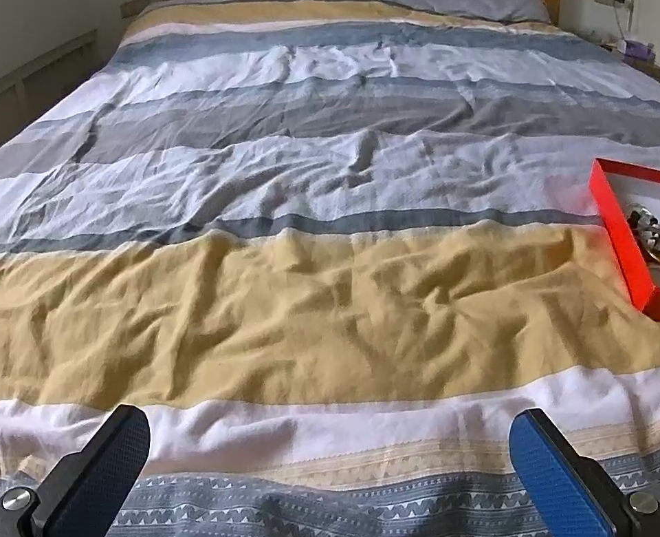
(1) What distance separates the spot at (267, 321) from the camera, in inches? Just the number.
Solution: 11.4
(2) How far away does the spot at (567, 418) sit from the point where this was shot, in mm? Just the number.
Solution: 207
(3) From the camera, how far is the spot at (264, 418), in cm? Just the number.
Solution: 23.6
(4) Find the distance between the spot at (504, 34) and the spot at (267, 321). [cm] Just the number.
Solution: 127.9
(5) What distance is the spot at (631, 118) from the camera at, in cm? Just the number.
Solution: 58.2
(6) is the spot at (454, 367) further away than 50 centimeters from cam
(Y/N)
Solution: N
